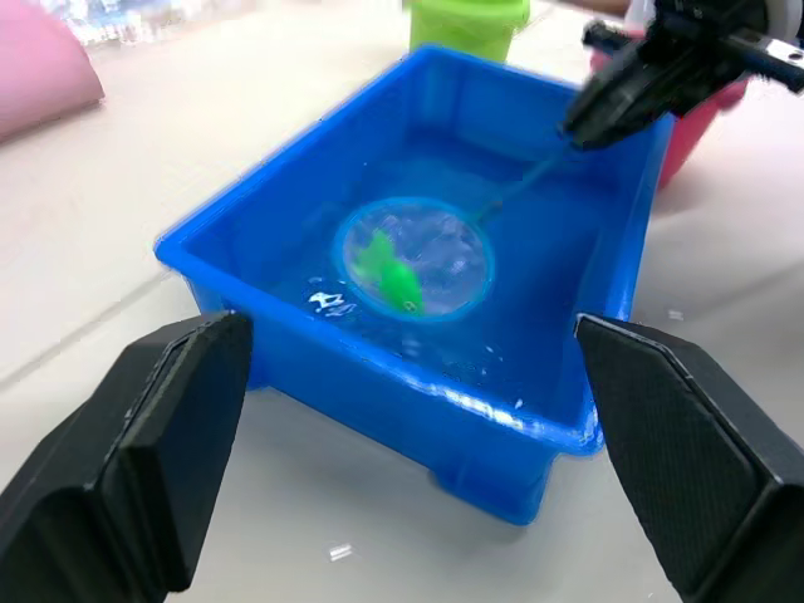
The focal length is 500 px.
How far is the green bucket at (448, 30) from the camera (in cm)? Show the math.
Physical size ≈ 9.5 cm
Edge pixels: (411, 30), (516, 30)
Size in the image = 516 - 411 = 105 px
Depth = focal length * physical size / size in the image = 500 * 9.5 / 105 = 45.2 cm
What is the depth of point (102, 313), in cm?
26.9
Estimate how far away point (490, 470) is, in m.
0.201
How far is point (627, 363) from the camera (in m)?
0.081
